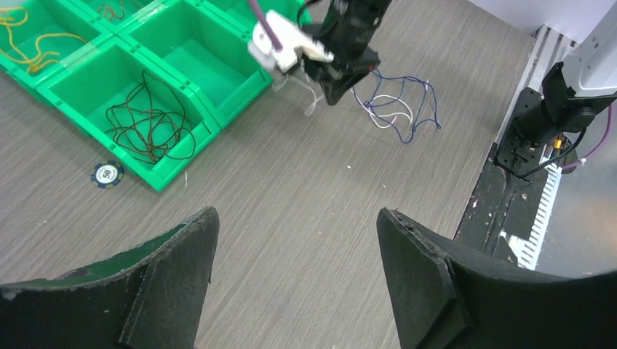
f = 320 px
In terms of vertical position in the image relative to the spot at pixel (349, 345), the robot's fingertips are further up.
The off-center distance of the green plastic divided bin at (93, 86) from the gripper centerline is 29.2cm to the left.
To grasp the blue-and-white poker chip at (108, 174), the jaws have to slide left.
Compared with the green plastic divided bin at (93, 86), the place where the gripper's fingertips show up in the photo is lower.
